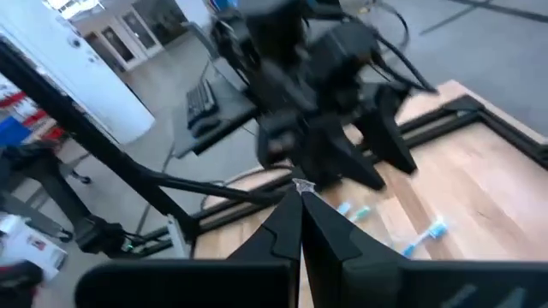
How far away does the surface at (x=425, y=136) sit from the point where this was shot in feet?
2.0ft

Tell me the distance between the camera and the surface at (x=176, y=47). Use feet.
18.9ft

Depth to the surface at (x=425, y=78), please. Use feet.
7.3ft

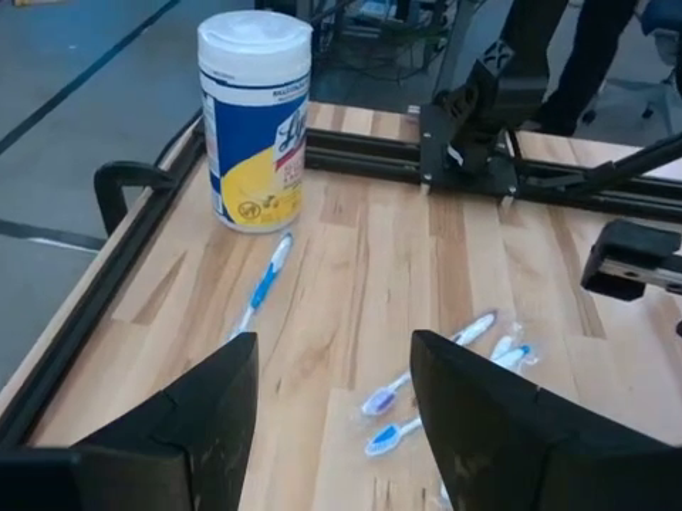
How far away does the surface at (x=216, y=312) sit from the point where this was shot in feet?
1.4ft

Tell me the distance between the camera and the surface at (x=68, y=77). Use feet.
8.2ft

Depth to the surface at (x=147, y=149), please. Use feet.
6.8ft

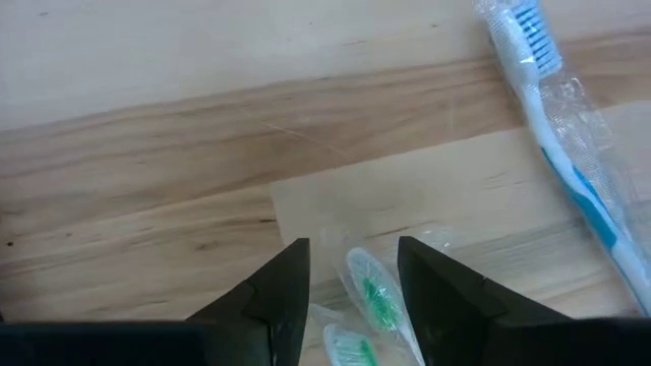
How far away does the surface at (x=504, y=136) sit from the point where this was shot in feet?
0.4ft

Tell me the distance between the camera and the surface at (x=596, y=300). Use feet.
0.5ft

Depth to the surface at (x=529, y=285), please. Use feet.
0.5ft

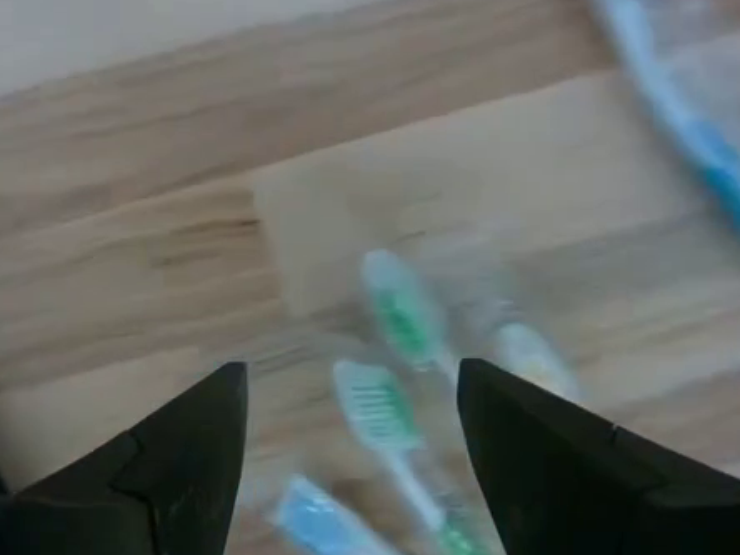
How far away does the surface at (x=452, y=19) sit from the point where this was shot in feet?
0.5ft

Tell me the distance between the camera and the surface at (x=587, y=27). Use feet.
0.5ft

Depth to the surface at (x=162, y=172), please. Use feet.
0.5ft

